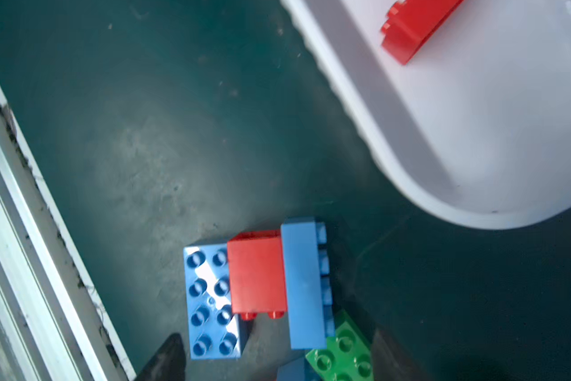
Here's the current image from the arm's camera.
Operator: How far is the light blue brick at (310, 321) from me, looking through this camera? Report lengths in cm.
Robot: It's 16.1 centimetres away.
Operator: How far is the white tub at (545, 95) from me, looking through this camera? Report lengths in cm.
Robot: It's 17.8 centimetres away.
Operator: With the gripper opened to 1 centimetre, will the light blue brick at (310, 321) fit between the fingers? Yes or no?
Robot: No
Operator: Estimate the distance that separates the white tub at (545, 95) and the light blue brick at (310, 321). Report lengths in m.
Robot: 0.184 metres or so.
